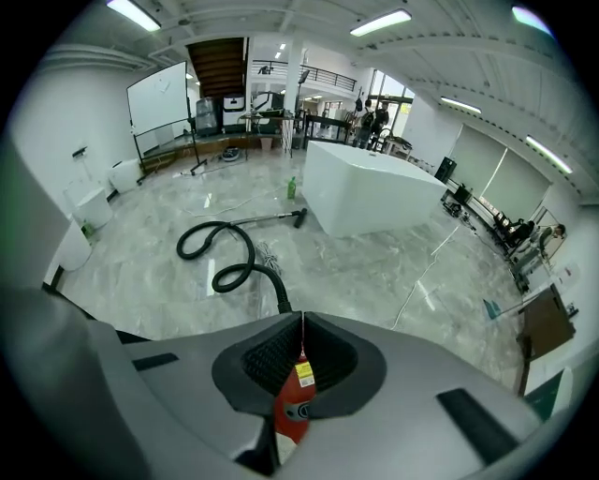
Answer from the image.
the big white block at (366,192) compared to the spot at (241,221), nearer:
The big white block at (366,192)
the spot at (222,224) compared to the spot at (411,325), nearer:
The spot at (411,325)
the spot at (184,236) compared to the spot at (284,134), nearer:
The spot at (184,236)
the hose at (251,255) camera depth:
0.835 metres
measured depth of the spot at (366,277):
0.914 metres
